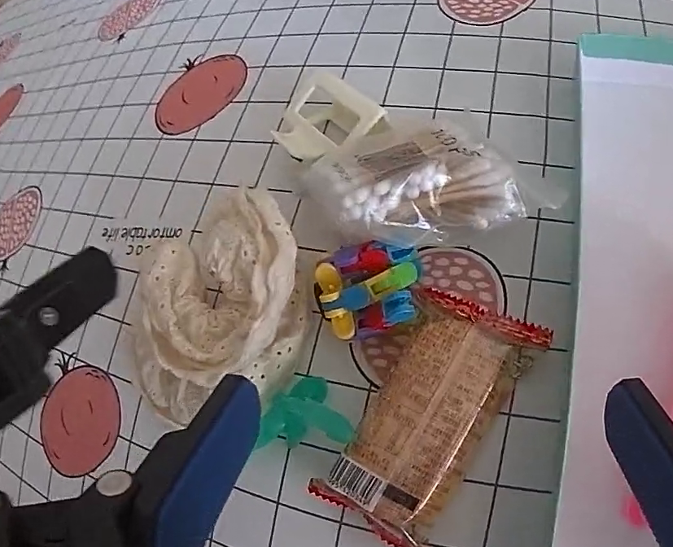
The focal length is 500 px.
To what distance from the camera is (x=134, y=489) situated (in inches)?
3.01

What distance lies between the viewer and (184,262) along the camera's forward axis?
211mm

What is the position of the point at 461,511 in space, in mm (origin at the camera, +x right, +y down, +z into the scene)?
(45, 94, 176)

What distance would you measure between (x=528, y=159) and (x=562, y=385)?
0.107m

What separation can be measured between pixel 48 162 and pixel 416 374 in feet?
1.078

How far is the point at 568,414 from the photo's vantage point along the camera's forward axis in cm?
14.8

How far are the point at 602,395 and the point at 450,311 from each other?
70mm

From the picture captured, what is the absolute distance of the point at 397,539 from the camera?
168 mm

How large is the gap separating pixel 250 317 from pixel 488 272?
0.331ft

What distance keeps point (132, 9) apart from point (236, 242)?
346 mm

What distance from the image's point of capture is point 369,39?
0.280 m

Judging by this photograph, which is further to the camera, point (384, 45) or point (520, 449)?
point (384, 45)

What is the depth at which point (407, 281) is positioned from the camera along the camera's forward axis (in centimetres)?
18.7

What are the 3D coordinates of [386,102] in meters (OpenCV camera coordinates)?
(0.025, -0.092, 0.258)

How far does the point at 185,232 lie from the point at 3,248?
0.186 meters

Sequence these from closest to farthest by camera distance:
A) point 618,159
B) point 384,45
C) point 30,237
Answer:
1. point 618,159
2. point 384,45
3. point 30,237

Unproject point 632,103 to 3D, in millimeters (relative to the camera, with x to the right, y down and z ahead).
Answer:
(145, -85, 208)

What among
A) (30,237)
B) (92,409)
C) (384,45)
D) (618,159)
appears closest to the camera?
(618,159)

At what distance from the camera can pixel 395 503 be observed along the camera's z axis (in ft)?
0.528

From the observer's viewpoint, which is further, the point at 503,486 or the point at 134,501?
the point at 503,486

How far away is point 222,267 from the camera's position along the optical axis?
0.191 meters

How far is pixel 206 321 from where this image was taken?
0.195 metres

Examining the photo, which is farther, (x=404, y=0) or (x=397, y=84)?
(x=404, y=0)
